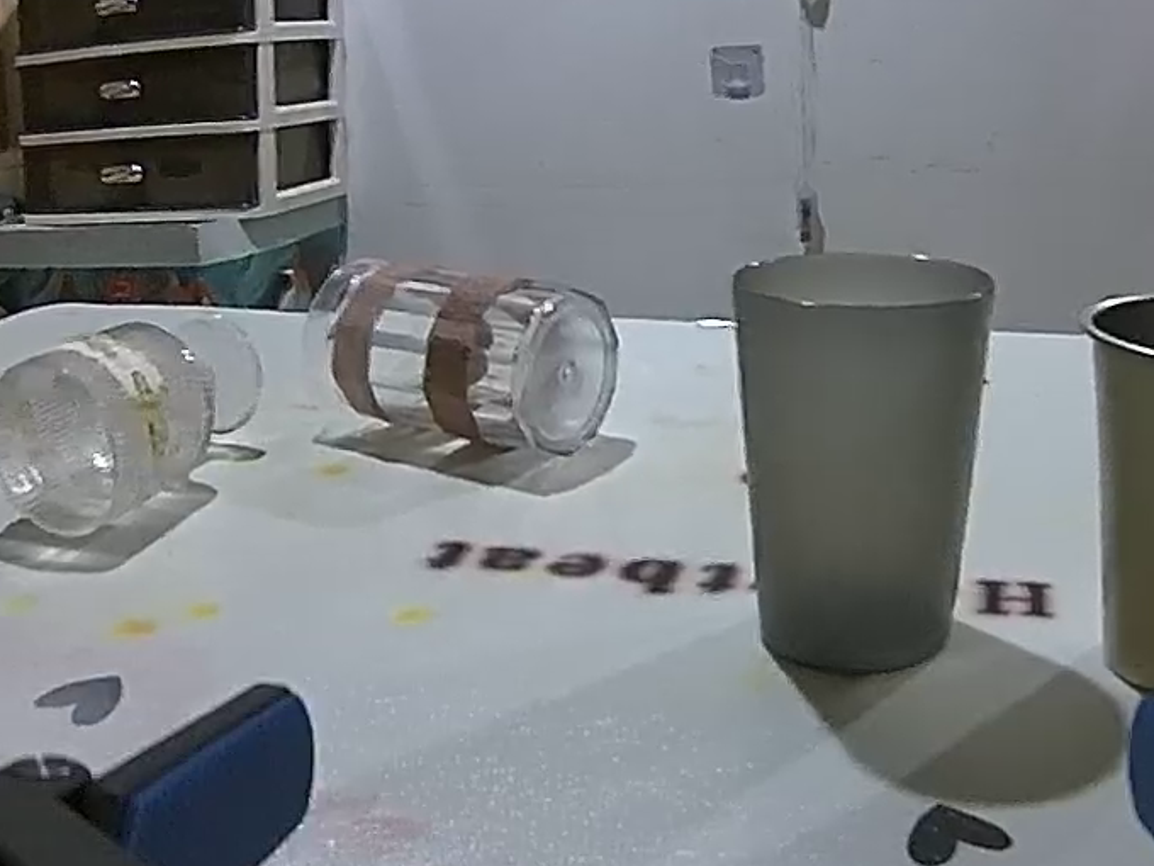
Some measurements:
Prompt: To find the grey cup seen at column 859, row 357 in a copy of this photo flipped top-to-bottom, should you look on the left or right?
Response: right

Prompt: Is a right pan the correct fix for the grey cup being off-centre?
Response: yes

